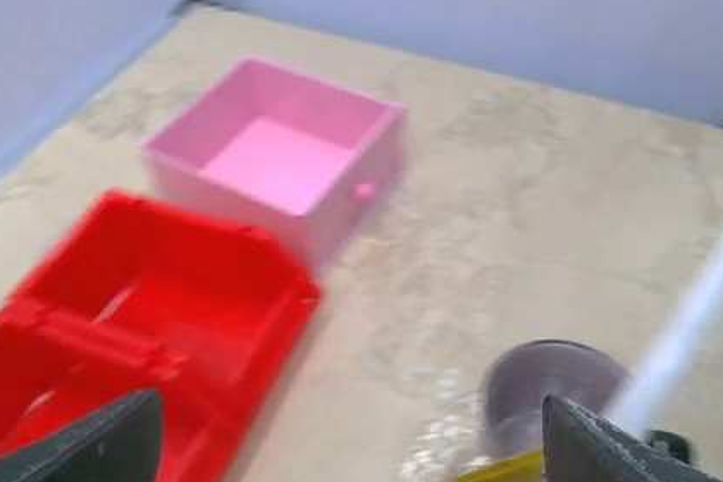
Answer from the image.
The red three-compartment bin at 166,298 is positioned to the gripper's left.
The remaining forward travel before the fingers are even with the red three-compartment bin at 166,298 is 11 in.
